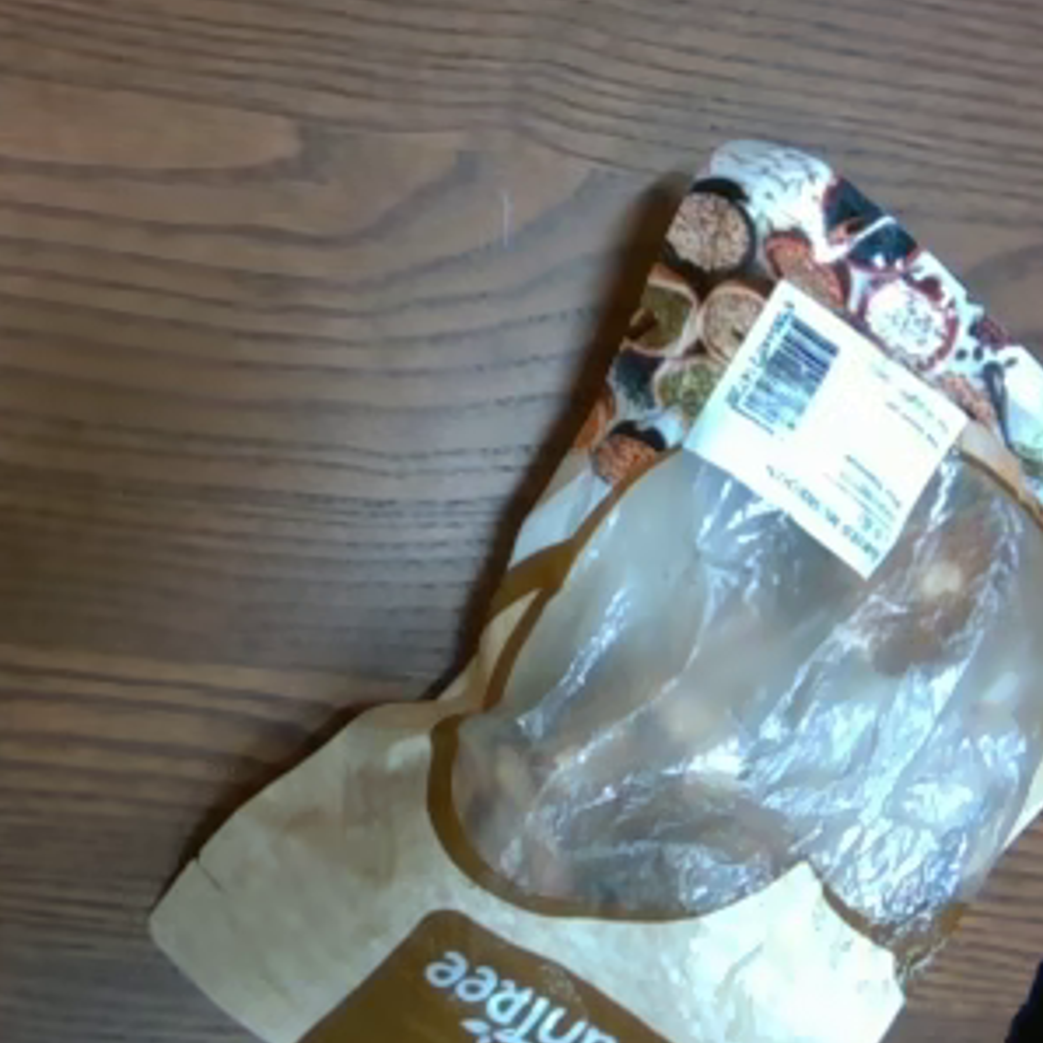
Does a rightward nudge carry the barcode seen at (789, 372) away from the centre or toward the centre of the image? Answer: away from the centre
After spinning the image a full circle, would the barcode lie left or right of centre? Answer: right
